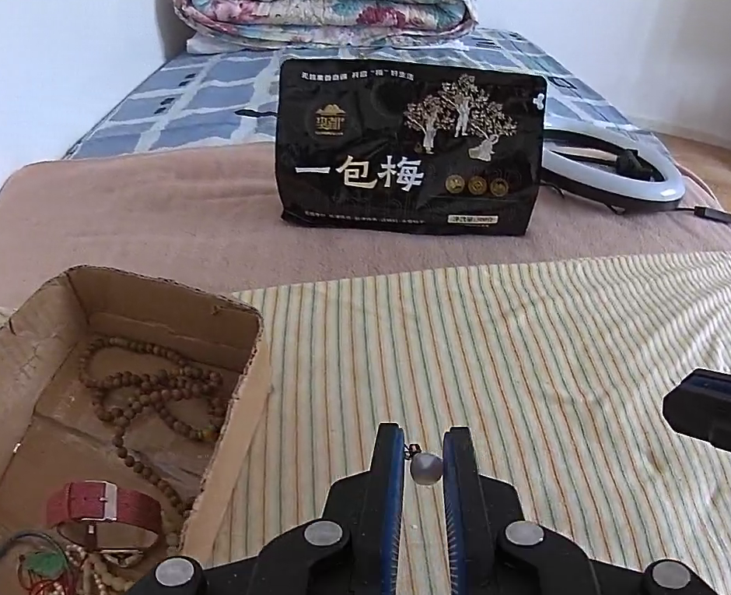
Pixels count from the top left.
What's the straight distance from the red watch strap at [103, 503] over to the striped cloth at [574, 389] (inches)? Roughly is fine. 12 inches
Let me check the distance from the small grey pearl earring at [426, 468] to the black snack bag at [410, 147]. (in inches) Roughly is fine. 13 inches
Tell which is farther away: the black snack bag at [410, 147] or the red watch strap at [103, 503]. The black snack bag
